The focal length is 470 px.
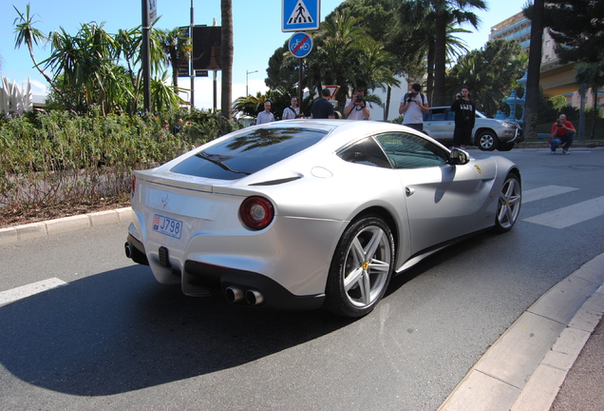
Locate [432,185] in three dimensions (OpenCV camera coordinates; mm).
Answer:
(1103, -164, 3984)

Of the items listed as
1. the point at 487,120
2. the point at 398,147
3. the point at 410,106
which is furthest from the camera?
the point at 487,120

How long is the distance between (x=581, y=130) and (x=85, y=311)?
2308cm

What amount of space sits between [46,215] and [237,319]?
3.95m

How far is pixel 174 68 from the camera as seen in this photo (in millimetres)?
41031

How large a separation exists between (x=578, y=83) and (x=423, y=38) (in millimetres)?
11208

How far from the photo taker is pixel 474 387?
2.53 meters

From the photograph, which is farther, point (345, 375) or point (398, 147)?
point (398, 147)

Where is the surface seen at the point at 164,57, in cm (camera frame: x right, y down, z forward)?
(-388, -417, 1334)

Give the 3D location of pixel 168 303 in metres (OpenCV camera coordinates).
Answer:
(-1.00, 0.74, 3.55)

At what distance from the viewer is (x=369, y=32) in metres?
45.2

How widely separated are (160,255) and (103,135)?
4.51 m

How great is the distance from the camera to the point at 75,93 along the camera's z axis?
11805mm

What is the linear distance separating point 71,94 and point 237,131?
9892mm

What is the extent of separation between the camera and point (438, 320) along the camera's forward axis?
334 cm

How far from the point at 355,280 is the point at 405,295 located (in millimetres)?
738

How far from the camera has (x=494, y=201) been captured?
4992mm

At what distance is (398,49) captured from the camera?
4453 cm

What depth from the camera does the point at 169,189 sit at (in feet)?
10.4

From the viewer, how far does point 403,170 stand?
3777 millimetres

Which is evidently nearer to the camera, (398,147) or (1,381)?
(1,381)

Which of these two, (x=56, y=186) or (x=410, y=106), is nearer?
(x=56, y=186)

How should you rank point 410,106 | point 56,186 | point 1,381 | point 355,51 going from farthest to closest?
point 355,51
point 410,106
point 56,186
point 1,381
